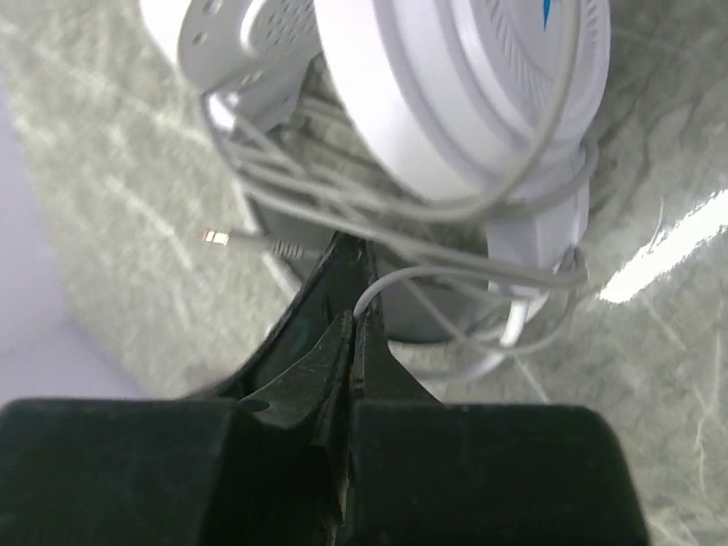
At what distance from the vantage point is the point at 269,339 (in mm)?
193

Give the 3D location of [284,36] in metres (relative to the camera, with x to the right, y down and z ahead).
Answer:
(-0.034, -0.091, 0.173)

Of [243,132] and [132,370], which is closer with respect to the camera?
[243,132]

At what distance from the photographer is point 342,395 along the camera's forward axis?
8.6 cm

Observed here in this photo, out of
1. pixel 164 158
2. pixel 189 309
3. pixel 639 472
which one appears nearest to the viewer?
pixel 639 472

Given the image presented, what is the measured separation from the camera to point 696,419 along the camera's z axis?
201 mm

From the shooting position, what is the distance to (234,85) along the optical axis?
0.186m

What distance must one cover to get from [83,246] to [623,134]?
609 millimetres

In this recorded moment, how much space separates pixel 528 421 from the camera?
1.30 inches

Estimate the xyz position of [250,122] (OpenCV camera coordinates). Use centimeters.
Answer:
(-5.8, -7.1, 21.2)

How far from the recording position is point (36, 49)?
381mm

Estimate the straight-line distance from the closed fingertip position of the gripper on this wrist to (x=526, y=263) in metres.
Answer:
0.061

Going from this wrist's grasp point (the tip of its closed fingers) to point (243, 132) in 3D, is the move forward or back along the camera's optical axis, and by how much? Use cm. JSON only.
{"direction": "forward", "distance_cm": 5.8}

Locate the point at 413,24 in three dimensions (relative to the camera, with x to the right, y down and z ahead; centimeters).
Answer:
(0.9, -5.5, 10.0)

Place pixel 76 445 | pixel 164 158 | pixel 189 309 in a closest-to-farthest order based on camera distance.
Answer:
pixel 76 445 < pixel 164 158 < pixel 189 309

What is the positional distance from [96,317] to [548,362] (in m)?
0.704

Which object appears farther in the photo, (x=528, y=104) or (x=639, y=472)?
(x=639, y=472)

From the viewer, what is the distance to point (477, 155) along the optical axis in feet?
0.372

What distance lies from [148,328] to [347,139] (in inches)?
18.16

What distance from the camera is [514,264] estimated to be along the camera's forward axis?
0.148 m

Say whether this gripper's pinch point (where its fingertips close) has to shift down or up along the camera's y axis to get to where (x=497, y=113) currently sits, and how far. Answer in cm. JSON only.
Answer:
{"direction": "up", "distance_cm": 5.7}

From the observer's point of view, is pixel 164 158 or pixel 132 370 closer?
pixel 164 158

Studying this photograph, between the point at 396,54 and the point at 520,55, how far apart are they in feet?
0.100

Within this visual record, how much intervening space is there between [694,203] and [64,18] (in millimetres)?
425

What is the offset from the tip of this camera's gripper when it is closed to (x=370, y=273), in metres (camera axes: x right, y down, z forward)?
(0.004, -0.017, 0.055)

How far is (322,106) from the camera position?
0.771ft

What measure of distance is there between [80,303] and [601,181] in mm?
778
